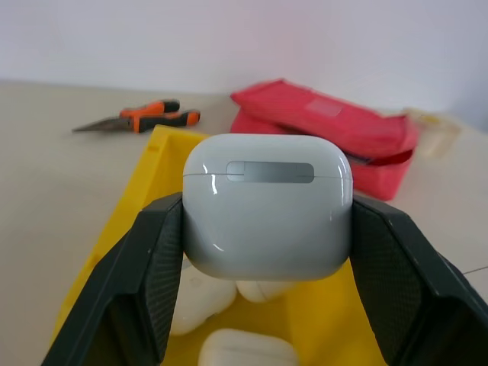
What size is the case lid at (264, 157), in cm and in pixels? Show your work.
True size ≈ 4.6 cm
Edges: (189, 156), (346, 160)
Size in the image = √((346 − 189)² + (160 − 156)²) = 157 px
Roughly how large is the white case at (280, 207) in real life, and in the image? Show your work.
True size ≈ 4.9 cm
Edges: (183, 205), (350, 209)
Size in the image = √((350 − 183)² + (209 − 205)²) = 167 px
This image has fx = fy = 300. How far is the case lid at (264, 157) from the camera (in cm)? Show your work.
Distance from the camera = focal length × true size / size in the image = 300 × 4.6 / 157 = 8.8 cm
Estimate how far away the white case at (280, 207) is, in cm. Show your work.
Distance from the camera = focal length × true size / size in the image = 300 × 4.9 / 167 = 8.8 cm
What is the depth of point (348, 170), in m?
0.089
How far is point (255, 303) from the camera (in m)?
0.212
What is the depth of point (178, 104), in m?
0.467
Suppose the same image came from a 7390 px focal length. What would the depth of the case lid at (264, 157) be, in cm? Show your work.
Distance from the camera = focal length × true size / size in the image = 7390 × 4.6 / 157 = 216.5 cm
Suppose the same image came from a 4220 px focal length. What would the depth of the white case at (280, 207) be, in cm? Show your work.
Distance from the camera = focal length × true size / size in the image = 4220 × 4.9 / 167 = 123.8 cm
